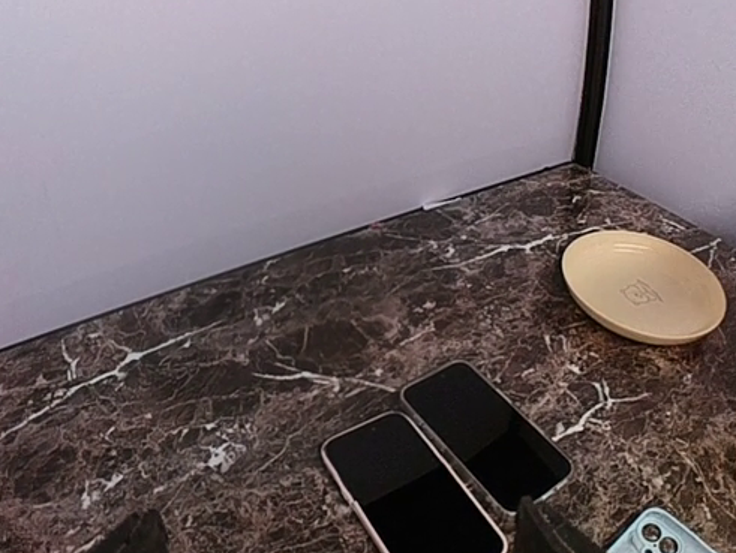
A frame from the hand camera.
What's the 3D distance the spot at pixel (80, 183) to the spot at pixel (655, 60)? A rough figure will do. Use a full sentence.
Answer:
Measured point to point, the spot at pixel (80, 183) and the spot at pixel (655, 60) are 33 in apart.
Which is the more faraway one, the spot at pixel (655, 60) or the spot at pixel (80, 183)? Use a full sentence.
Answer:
Of the spot at pixel (655, 60) and the spot at pixel (80, 183), the one with the larger depth is the spot at pixel (655, 60).
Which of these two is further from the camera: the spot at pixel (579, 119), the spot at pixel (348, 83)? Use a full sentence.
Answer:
Depth comparison of the spot at pixel (579, 119) and the spot at pixel (348, 83): the farther is the spot at pixel (579, 119).
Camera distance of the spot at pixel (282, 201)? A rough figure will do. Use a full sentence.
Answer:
The range from the camera to the spot at pixel (282, 201) is 24 in.
